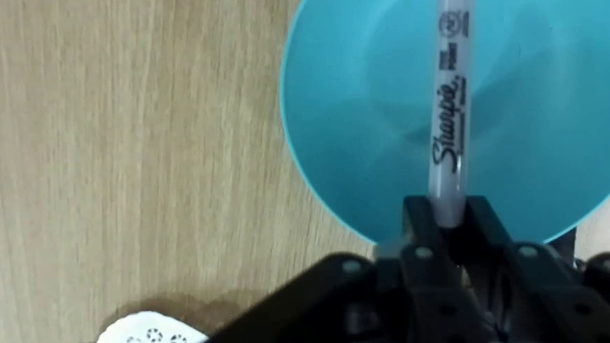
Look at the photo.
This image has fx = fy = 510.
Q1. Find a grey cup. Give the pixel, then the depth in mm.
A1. I don't see any grey cup in this image.

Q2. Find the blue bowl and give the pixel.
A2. (341, 151)

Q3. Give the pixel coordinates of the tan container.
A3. The camera can't see the tan container from here.

